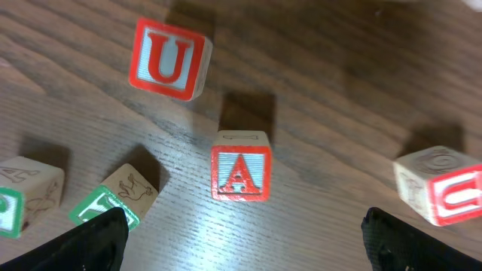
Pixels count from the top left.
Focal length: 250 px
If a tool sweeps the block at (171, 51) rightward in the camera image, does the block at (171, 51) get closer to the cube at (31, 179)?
No.
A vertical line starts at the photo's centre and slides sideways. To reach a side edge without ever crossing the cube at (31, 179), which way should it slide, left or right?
Right.
